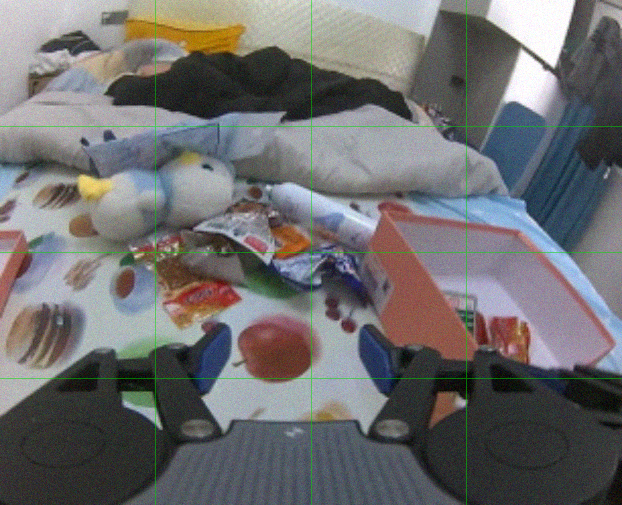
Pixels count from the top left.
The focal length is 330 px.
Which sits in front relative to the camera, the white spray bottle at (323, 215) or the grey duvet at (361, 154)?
the white spray bottle
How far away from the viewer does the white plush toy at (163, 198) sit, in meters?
about 0.411 m
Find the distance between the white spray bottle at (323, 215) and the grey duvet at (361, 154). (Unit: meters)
about 0.271 m
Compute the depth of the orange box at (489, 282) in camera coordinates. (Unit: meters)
about 0.593 m
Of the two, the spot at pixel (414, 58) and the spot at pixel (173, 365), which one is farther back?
the spot at pixel (414, 58)
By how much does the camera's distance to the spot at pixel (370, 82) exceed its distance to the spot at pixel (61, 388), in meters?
about 1.490 m
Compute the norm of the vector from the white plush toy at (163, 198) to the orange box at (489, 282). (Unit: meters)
about 0.604 m
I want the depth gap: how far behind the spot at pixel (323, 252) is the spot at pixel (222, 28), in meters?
about 0.919 m
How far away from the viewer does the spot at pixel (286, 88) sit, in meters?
about 0.838 m
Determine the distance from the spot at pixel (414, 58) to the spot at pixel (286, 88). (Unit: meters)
about 1.471 m
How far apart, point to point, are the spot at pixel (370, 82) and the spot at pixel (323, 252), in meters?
about 1.438 m
